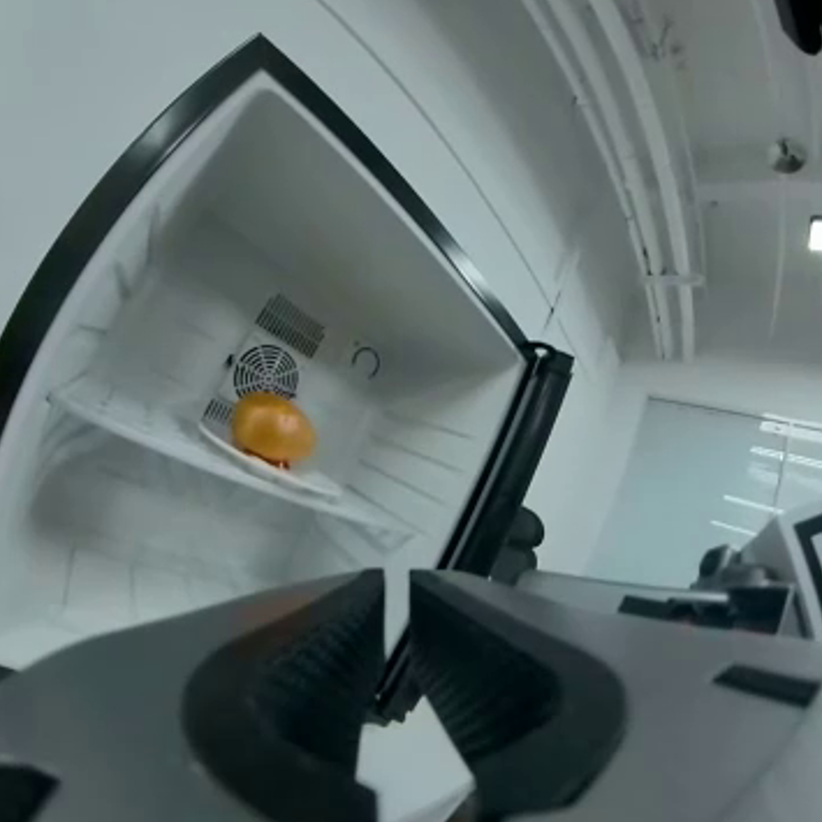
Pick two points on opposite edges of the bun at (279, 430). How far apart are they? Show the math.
True size ≈ 8.0 cm
Edges: (231, 415), (313, 442)
Size in pixels = √((313 - 231)² + (442 - 415)²) = 86 px
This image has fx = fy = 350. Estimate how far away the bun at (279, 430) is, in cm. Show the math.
Distance from the camera = focal length × true size / size in pixels = 350 × 8.0 / 86 = 32.6 cm
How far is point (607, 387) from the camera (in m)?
2.536
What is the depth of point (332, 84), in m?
0.797
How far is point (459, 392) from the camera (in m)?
0.436
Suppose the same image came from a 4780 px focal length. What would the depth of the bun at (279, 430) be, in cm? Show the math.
Distance from the camera = focal length × true size / size in pixels = 4780 × 8.0 / 86 = 444.7 cm
